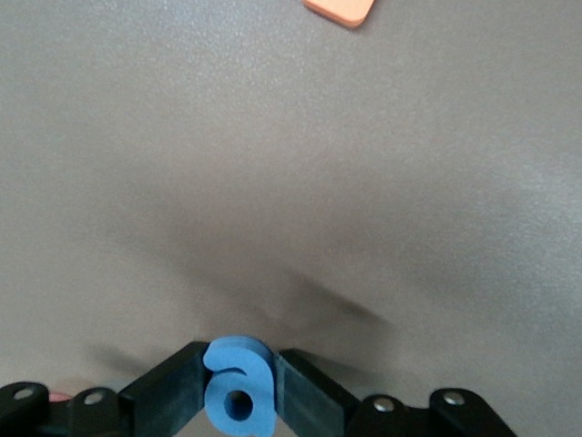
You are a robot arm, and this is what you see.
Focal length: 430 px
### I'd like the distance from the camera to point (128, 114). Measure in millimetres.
About 133 mm

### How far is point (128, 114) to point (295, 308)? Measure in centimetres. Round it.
About 8 cm

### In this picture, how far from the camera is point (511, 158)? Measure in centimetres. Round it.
About 13 cm

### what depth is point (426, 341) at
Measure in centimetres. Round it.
About 14 cm

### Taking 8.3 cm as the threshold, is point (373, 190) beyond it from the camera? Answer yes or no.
Yes

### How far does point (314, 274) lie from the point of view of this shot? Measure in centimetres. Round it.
About 14 cm

